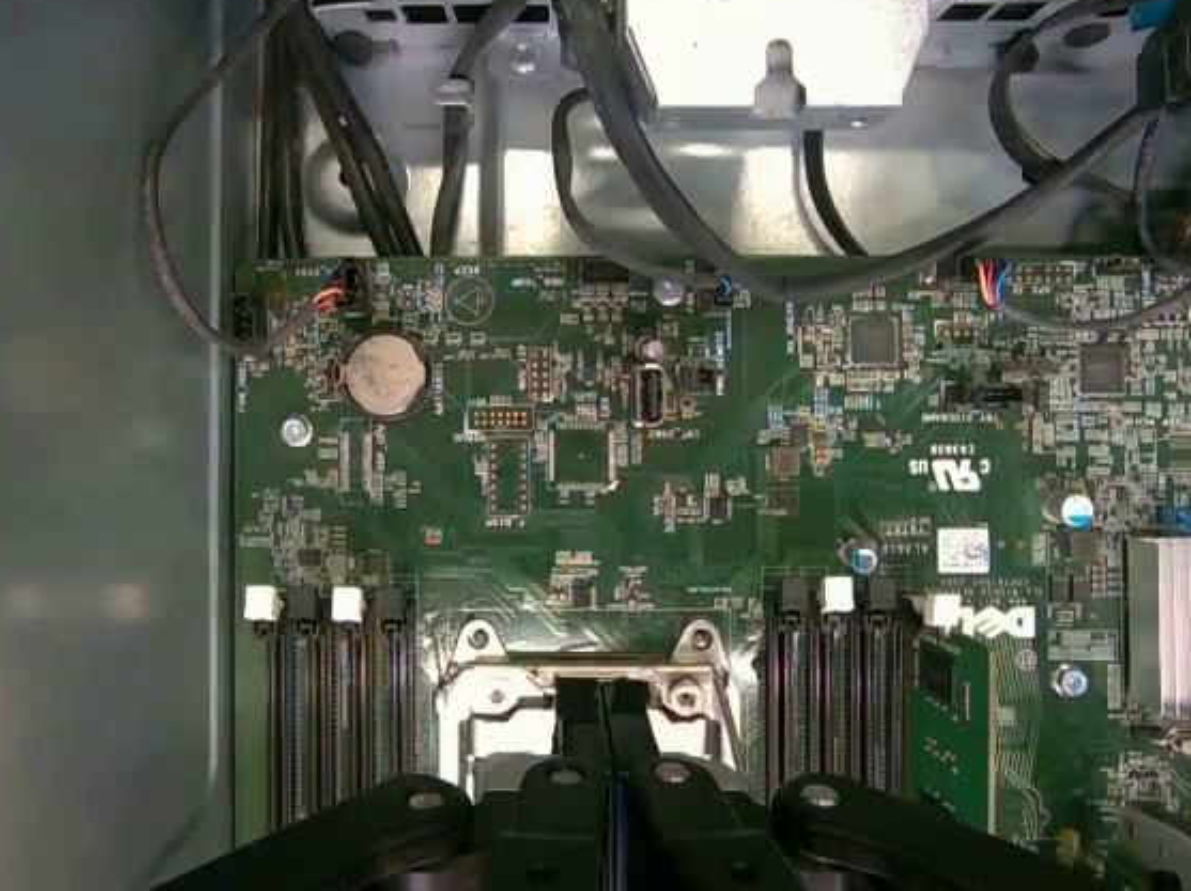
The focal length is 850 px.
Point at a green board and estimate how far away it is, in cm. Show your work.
Position in the image: (899, 421)
Endpoints: (233, 543), (1122, 572)
Size in pixels = √((1122 - 233)² + (572 - 543)²) = 889 px
True size ≈ 22.5 cm
Distance from the camera = focal length · true size / size in pixels = 850 · 22.5 / 889 = 21.5 cm
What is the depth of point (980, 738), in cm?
18.0
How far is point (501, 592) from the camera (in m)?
0.213
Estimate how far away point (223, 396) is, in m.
0.213
